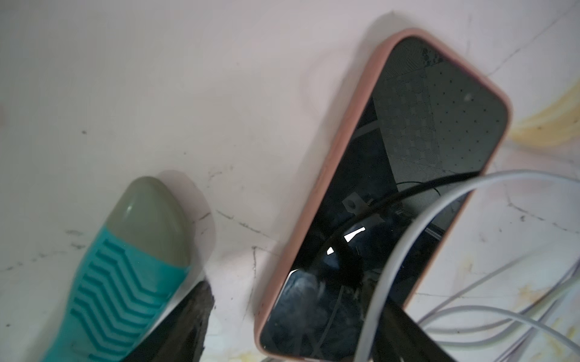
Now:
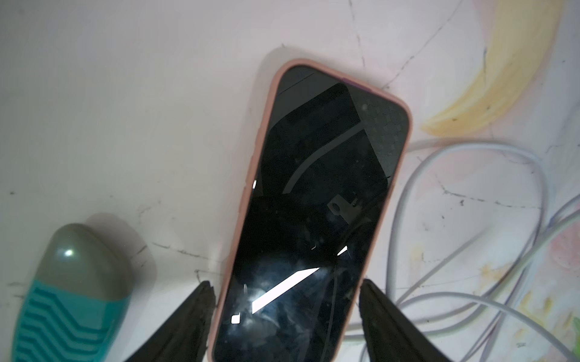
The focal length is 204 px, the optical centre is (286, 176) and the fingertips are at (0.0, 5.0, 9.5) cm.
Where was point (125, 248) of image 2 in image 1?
[189, 212]
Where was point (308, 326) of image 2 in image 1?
[357, 321]
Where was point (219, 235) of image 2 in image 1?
[282, 213]
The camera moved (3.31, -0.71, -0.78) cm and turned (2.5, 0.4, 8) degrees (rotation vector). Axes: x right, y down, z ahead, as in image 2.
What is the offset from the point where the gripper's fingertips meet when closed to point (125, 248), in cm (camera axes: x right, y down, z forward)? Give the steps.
Match in image 1: (189, 212)
Lens distortion: small
Without the rotation = (189, 212) rotated by (-2.5, -0.4, -8) degrees = (193, 235)
Shift in x = 193 - 125 = 68 px
Pixels from centre = 193 - 286 = -93 px
Depth = (focal length * move right - pixels from centre * move ahead) / shift = (204 * 3.31 - (-93) * (-0.78)) / 68 = (675.24 - 72.54) / 68 = 602.7 / 68 = 8.9 cm
Right of the camera = (x - centre x) * depth / focal length = (125 - 286) * 8.9 / 204 = -7.0 cm
Down from the camera = (y - centre y) * depth / focal length = (248 - 176) * 8.9 / 204 = 3.1 cm
From the fingertips = (right, down, depth) - fingertips = (-7.0, 3.1, 8.9) - (0.0, 5.0, 9.5) = (-7.0, -1.9, -0.6) cm
If I closed now, would that point be between the fingertips? no
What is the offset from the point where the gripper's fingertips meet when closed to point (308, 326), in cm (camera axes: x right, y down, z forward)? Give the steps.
Match in image 1: (357, 321)
Lens distortion: small
Without the rotation = (357, 321) rotated by (-2.5, -0.4, -8) degrees = (378, 323)
Shift in x = 378 - 308 = 70 px
Pixels from centre = 378 - 286 = 92 px
Depth = (focal length * move right - pixels from centre * move ahead) / shift = (204 * 3.31 - 92 * (-0.78)) / 70 = (675.24 - (-71.76)) / 70 = 747 / 70 = 10.7 cm
Right of the camera ~ 1.2 cm
Down from the camera ~ 7.4 cm
From the fingertips = (right, down, depth) - fingertips = (1.2, 7.4, 10.7) - (0.0, 5.0, 9.5) = (1.2, 2.4, 1.2) cm
If I closed now, would that point be between the fingertips? no
